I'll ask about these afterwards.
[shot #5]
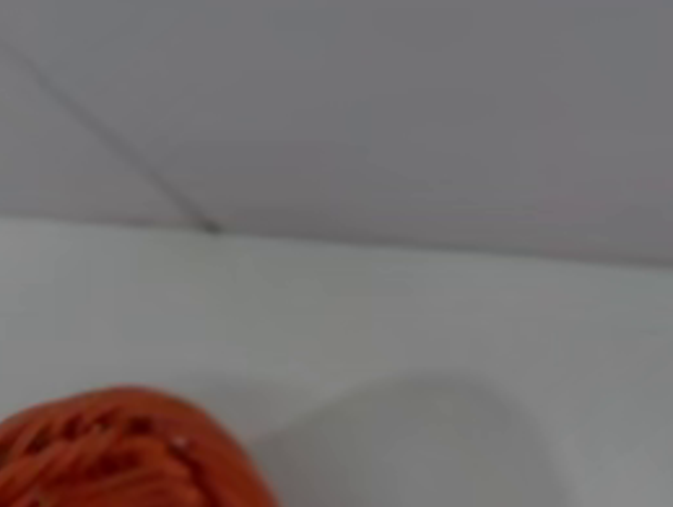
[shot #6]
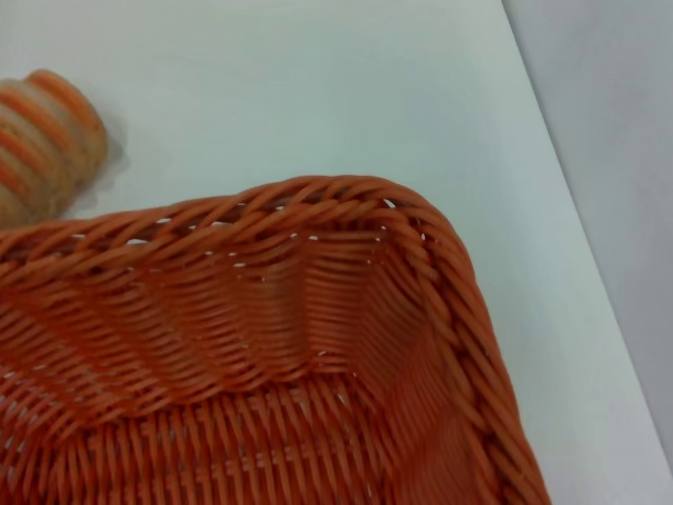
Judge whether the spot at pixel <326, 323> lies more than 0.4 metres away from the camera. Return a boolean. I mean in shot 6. false
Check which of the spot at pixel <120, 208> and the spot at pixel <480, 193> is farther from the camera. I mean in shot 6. the spot at pixel <480, 193>
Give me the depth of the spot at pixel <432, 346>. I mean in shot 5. ~0.374 metres
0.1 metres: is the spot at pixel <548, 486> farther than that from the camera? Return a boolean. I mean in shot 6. true
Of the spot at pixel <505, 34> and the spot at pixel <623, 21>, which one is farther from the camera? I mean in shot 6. the spot at pixel <505, 34>
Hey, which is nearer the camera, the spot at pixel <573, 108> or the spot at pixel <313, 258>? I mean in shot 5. the spot at pixel <573, 108>
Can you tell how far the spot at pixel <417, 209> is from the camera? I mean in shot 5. ~0.366 metres
